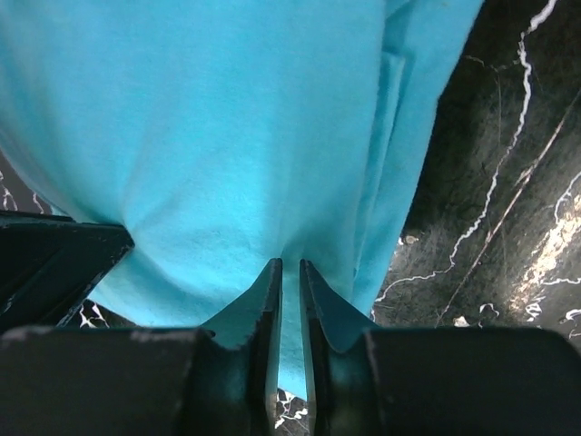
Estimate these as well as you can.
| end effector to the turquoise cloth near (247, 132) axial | 3 centimetres |
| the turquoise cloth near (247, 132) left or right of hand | left |
